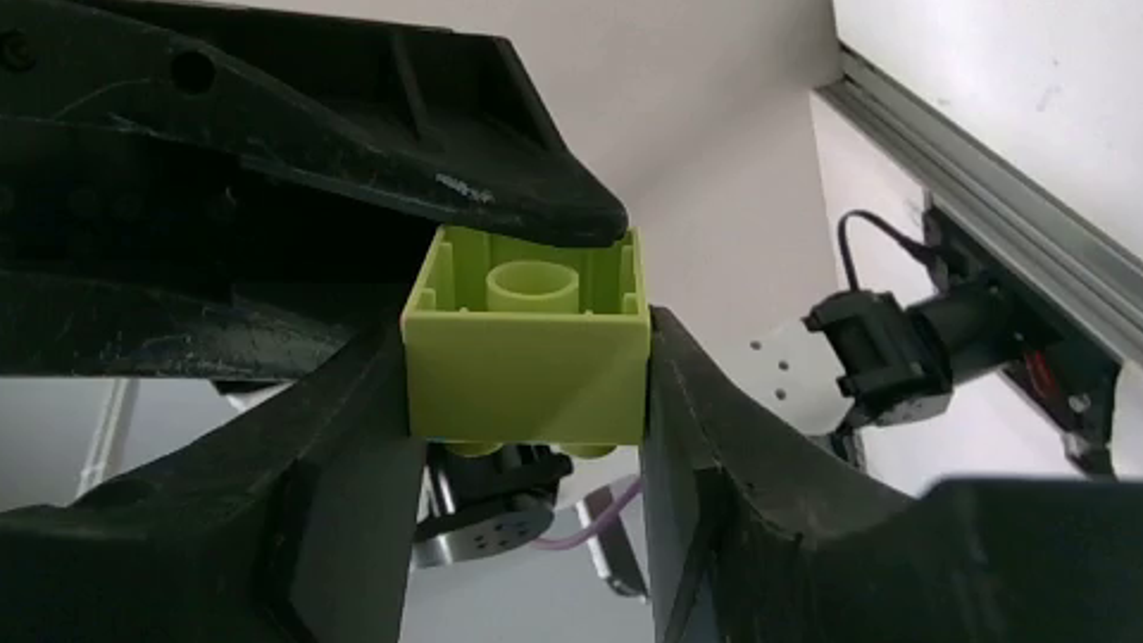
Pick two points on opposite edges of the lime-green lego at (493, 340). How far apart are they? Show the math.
Real span ≈ 3.3 cm
Edges: (403, 340), (648, 340)
Apparent span = 648 - 403 = 245 px
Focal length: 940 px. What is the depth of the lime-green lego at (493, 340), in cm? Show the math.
Depth = focal length × real span / apparent span = 940 × 3.3 / 245 = 12.7 cm
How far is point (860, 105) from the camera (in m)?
0.799
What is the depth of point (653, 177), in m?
0.871
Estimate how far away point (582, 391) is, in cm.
12.0
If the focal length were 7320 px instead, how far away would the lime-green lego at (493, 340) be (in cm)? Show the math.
Depth = focal length × real span / apparent span = 7320 × 3.3 / 245 = 98.6 cm
